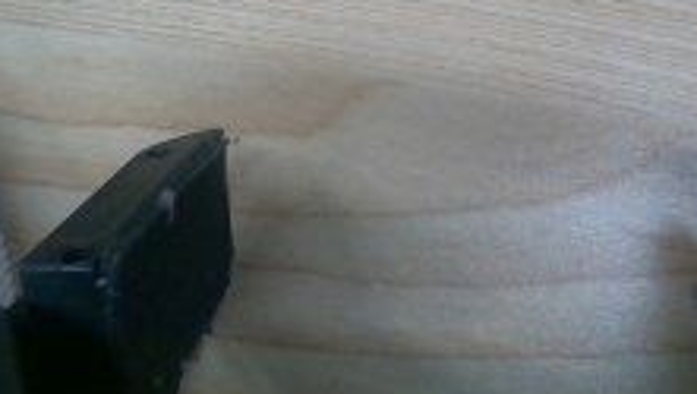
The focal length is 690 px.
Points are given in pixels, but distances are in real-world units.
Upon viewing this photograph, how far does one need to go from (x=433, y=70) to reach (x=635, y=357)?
5.7 centimetres

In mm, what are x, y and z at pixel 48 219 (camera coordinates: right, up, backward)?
(-48, -3, -114)

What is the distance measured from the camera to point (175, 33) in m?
0.128

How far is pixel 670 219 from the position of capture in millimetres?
106

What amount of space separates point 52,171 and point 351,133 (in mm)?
50

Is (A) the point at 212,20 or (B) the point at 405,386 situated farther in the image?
(A) the point at 212,20

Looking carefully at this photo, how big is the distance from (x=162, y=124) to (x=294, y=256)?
0.112ft

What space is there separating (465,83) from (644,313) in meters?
0.048

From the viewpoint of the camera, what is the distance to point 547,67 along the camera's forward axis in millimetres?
118

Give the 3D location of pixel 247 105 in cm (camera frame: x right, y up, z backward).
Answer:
(-1.7, 1.6, -12.0)

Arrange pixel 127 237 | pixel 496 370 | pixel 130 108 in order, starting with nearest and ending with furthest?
1. pixel 127 237
2. pixel 496 370
3. pixel 130 108

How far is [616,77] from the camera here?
11.7 centimetres

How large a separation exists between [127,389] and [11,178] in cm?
6.4

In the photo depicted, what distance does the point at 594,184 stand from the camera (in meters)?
0.109

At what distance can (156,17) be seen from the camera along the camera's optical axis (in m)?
0.129

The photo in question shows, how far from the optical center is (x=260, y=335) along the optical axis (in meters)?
0.104

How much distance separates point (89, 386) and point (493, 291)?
5.8 cm

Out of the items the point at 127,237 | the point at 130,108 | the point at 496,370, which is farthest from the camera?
the point at 130,108

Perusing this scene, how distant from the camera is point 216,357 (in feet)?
0.339

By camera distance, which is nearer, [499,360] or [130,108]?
[499,360]

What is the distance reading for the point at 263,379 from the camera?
10.2cm

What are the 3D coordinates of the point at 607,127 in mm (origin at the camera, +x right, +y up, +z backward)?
(44, 12, -113)
